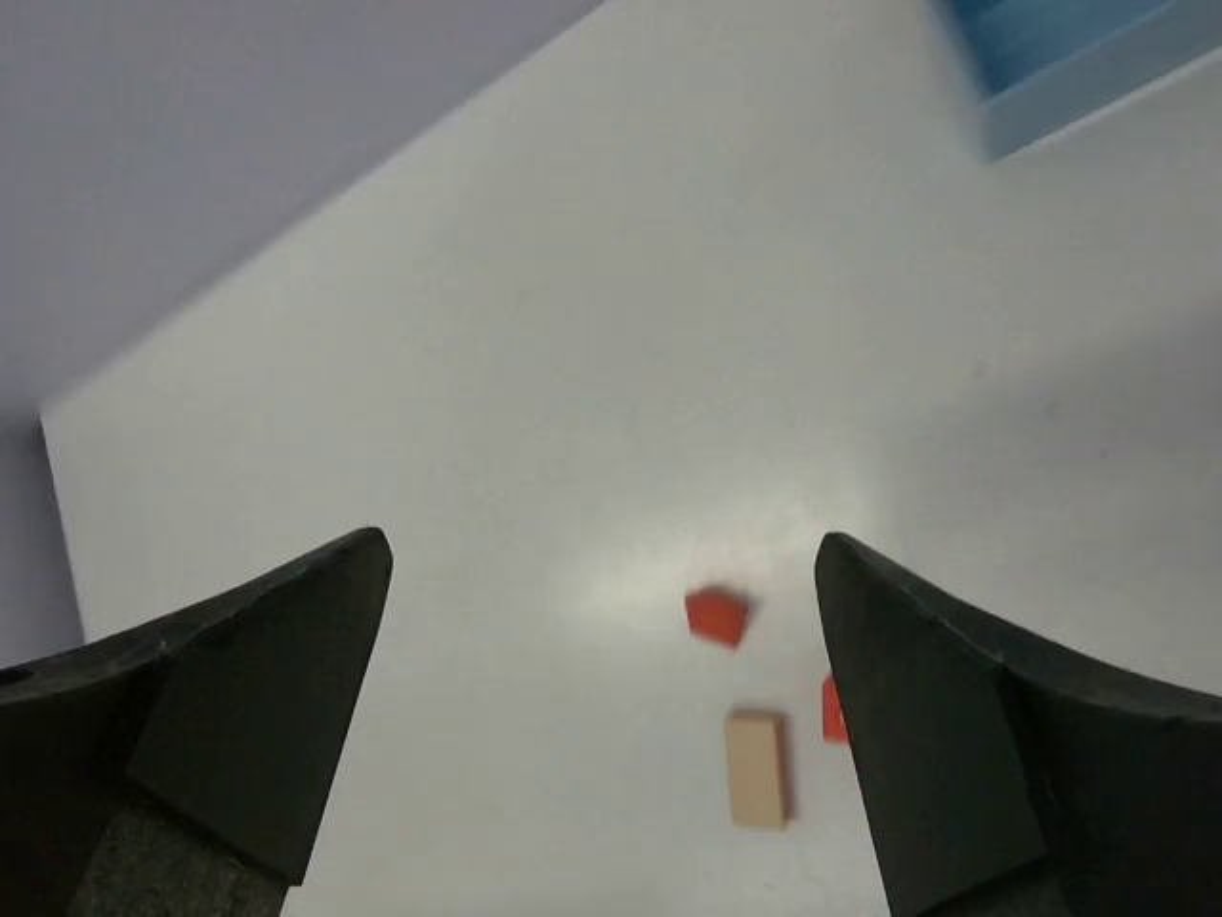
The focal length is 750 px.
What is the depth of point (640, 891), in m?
0.445
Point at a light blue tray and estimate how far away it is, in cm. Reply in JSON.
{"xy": [1058, 85], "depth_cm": 30.9}
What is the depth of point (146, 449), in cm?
66.5
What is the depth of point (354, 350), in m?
0.551
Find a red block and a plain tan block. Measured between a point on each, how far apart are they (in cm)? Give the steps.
Red block: pixel (718, 612), depth ~ 40.3 cm
Plain tan block: pixel (757, 759), depth ~ 40.2 cm
Gap across the image ~ 8.2 cm
Depth gap = 40.3 - 40.2 = 0.1 cm
Straight-line distance = sqrt(gap across the image**2 + depth gap**2) = sqrt(8.2**2 + 0.1**2) = 8.2 cm
